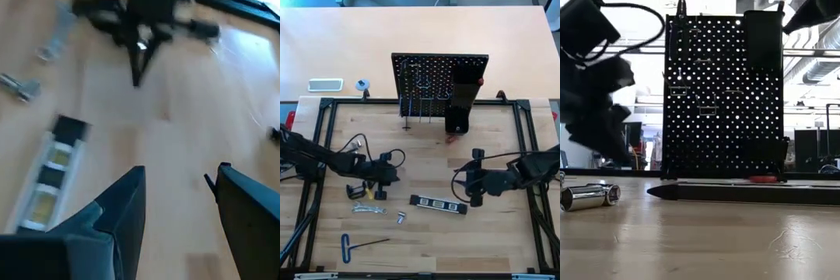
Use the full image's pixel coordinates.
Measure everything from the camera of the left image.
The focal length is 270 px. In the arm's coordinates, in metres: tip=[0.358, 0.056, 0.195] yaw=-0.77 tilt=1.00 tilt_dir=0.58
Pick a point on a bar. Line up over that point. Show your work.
Bar: pixel (48, 182)
Spot straight below the gripper: (100, 260)
Offset right in the picture ≈ -0.065 m
Offset up in the picture ≈ 0.068 m
Picture right, in the arm's axes = (cos(yaw), sin(yaw)) = (cos(-0.77), sin(-0.77)) = (0.718, -0.696)
Picture up, in the arm's axes = (-sin(yaw), cos(yaw)) = (0.696, 0.718)
Move = offset right × picture right + offset up × picture up = -0.065 × (0.718, -0.696) + 0.068 × (0.696, 0.718) = (0.001, 0.094) m
New position = tip + move = (0.358, 0.056) + (0.001, 0.094) = (0.359, 0.150) m
Distance to move = √(0.001² + 0.094²) = 0.094 m
Already lined up (within 0.02 m)? 0.094 ≥ 0.02, so no
